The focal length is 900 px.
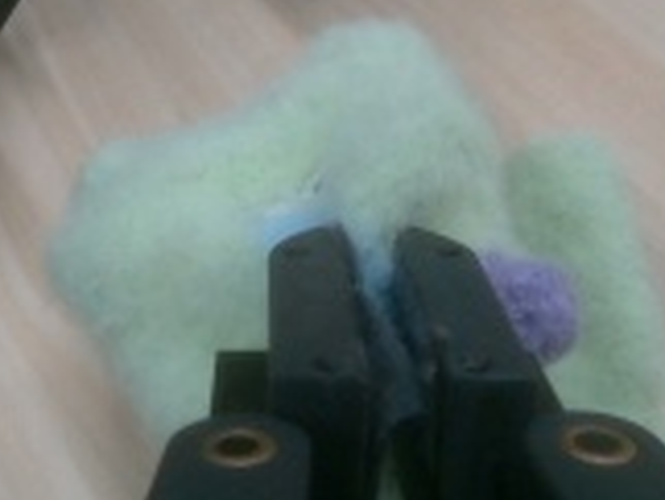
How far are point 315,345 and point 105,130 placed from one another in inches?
5.90

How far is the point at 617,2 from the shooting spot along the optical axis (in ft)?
0.696

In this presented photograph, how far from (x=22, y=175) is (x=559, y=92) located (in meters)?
0.126

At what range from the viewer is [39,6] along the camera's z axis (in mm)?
248

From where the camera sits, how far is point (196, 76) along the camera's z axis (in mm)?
222

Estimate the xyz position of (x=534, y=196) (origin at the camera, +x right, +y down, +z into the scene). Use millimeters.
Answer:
(37, -10, 170)

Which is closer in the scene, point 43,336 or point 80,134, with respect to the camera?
point 43,336

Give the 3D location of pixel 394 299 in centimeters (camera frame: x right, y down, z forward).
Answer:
(0.7, 0.5, 10.0)

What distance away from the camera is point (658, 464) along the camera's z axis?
70 mm

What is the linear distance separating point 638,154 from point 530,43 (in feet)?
0.130

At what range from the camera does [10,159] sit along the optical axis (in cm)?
21.7

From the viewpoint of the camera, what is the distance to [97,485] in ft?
0.545

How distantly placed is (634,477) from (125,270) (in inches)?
3.78

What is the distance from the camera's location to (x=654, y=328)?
0.515 ft

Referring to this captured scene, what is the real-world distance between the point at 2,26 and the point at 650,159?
0.532 ft

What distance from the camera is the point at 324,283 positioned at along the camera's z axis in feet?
0.310

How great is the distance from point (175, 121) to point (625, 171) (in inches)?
4.04

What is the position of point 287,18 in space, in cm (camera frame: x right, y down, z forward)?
(-1.2, -5.9, 22.8)

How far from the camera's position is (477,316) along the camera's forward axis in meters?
0.087
